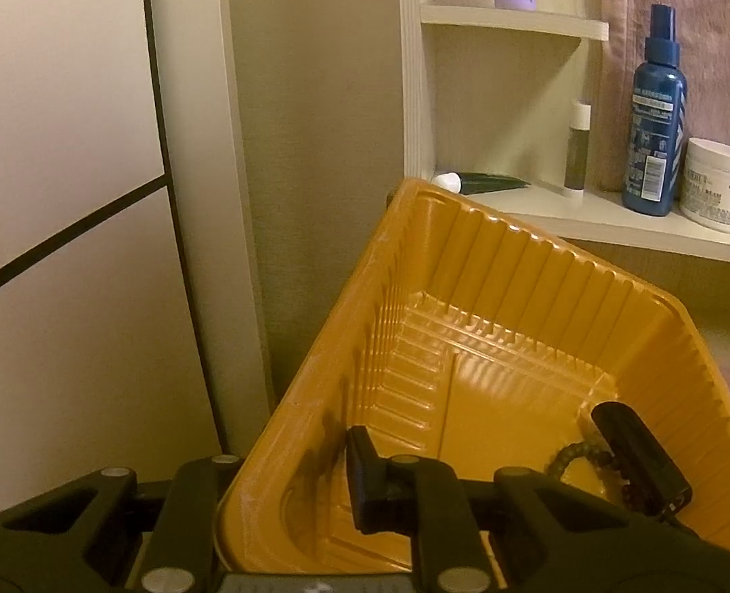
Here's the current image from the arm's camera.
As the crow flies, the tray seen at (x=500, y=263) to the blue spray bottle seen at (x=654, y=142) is 147 millimeters.
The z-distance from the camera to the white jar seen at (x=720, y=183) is 292 millimeters.
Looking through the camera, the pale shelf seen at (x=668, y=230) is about 302 millimeters away.
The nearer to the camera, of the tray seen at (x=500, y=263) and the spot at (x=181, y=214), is the tray seen at (x=500, y=263).
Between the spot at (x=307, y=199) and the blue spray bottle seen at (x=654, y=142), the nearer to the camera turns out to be the blue spray bottle seen at (x=654, y=142).
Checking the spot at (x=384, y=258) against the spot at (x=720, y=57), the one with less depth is the spot at (x=384, y=258).
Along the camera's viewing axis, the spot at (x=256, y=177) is 459 millimeters out.
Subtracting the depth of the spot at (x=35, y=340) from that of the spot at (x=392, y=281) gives -59 millimeters.
